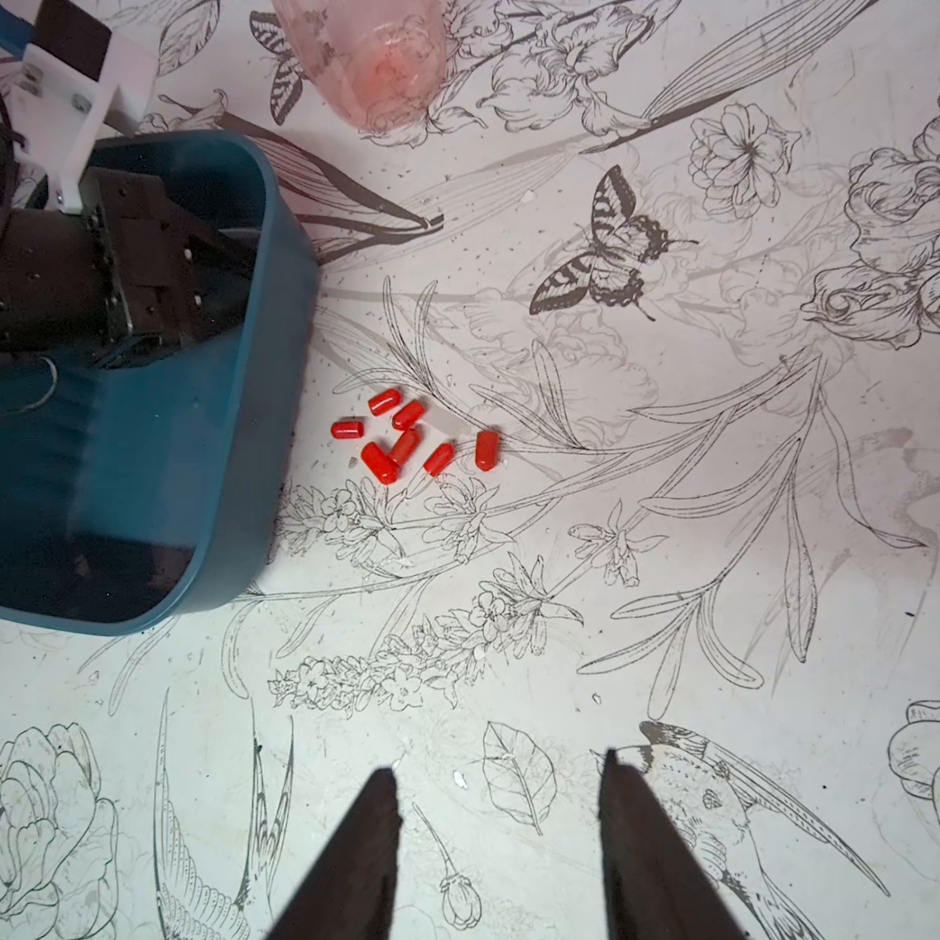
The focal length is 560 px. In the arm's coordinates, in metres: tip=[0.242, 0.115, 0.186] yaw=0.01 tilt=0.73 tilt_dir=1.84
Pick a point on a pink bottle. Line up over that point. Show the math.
Pink bottle: pixel (363, 83)
Going straight down, the gripper lands at: (588, 690)
Offset right in the picture ≈ -0.121 m
Offset up in the picture ≈ 0.319 m
Picture right, in the arm's axes = (cos(yaw), sin(yaw)) = (cos(0.01), sin(0.01)) = (1.000, 0.010)
Picture up, in the arm's axes = (-sin(yaw), cos(yaw)) = (-0.010, 1.000)
Move = offset right · picture right + offset up · picture up = -0.121 · (1.000, 0.010) + 0.319 · (-0.010, 1.000) = (-0.124, 0.318) m
Goal = tip + move = (0.242, 0.115) + (-0.124, 0.318) = (0.118, 0.433) m
Distance to move = √((-0.124)² + 0.318²) = 0.341 m
Already lined up (within 0.02 m)? 0.341 ≥ 0.02, so no
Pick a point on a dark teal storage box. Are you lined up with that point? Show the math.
Dark teal storage box: pixel (110, 504)
Going straight down, the gripper lands at: (588, 690)
Offset right in the picture ≈ -0.289 m
Offset up in the picture ≈ 0.093 m
Picture right, in the arm's axes = (cos(yaw), sin(yaw)) = (cos(0.01), sin(0.01)) = (1.000, 0.010)
Picture up, in the arm's axes = (-sin(yaw), cos(yaw)) = (-0.010, 1.000)
Move = offset right · picture right + offset up · picture up = -0.289 · (1.000, 0.010) + 0.093 · (-0.010, 1.000) = (-0.290, 0.090) m
Goal = tip + move = (0.242, 0.115) + (-0.290, 0.090) = (-0.048, 0.205) m
Distance to move = √((-0.290)² + 0.090²) = 0.304 m
Lined up (within 0.02 m)? 0.304 ≥ 0.02, so no
